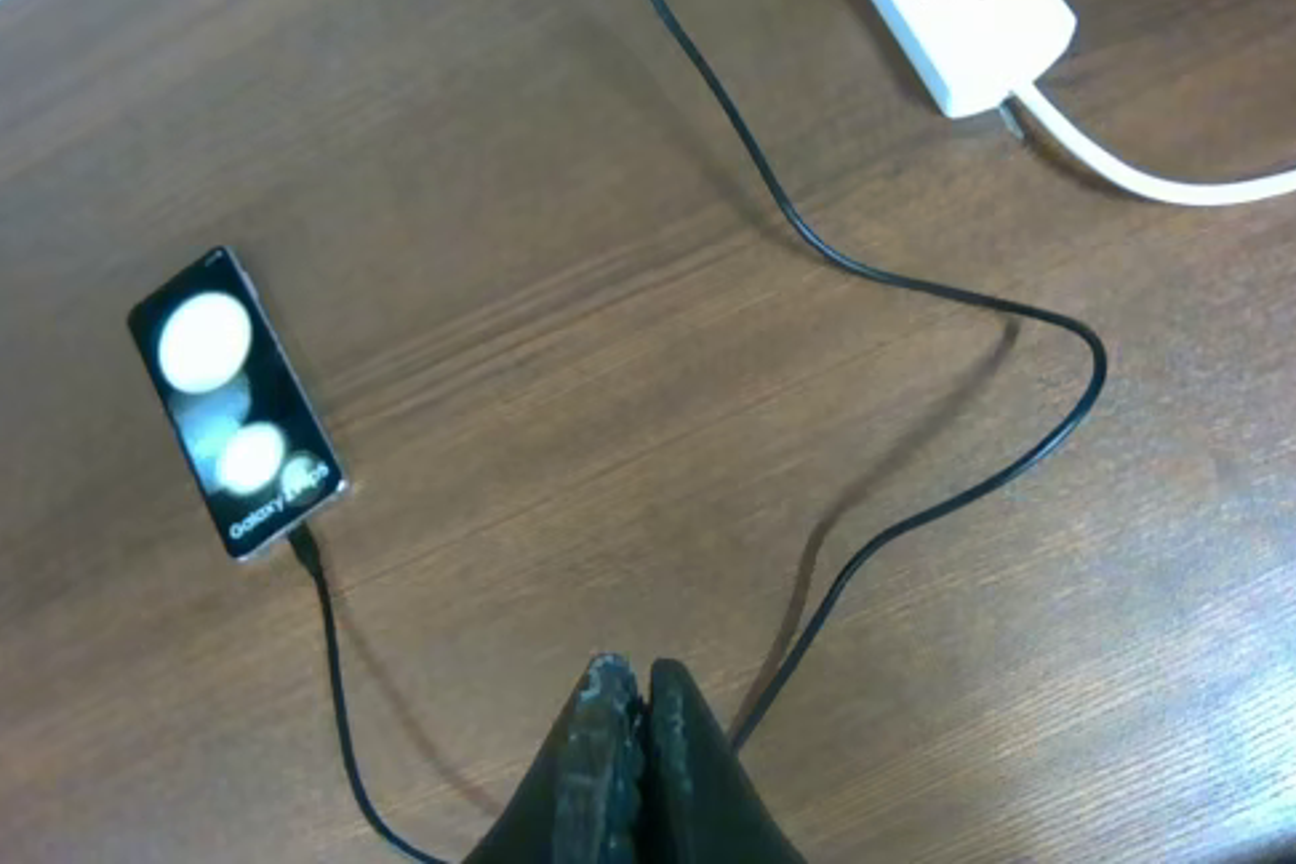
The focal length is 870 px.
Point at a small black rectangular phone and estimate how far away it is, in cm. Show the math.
Pixel: (246, 428)
Opposite edges: (174, 431), (292, 373)
Span in the image = sqrt((292 - 174)^2 + (431 - 373)^2) = 131 px
Physical span: about 7.1 cm
Depth = focal length * physical span / span in the image = 870 * 7.1 / 131 = 47.2 cm
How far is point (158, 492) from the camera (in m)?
0.451
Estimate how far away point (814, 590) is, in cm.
36.3
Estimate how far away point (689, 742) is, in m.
0.072
